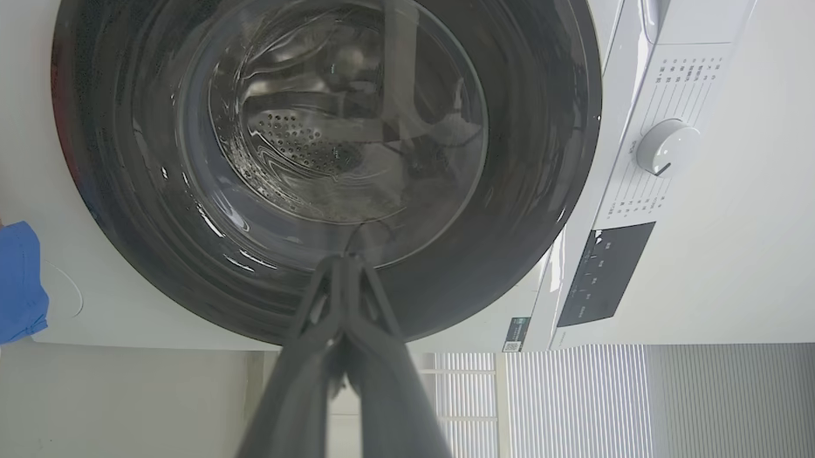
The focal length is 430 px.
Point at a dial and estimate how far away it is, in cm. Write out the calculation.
Pixel: (667, 146)
Edges: (651, 173), (681, 121)
Size in pixels = √((681 - 651)² + (173 - 121)²) = 60 px
Actual size ≈ 5.7 cm
Distance = focal length · actual size / size in pixels = 430 · 5.7 / 60 = 40.9 cm
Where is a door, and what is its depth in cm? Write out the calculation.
Pixel: (549, 138)
Edges: (60, 140), (596, 140)
Size in pixels = 596 - 60 = 536 px
Actual size ≈ 48.6 cm
Distance = focal length · actual size / size in pixels = 430 · 48.6 / 536 = 39.0 cm
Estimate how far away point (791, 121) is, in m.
0.43
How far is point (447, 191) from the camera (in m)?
0.46
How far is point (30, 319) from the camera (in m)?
0.41
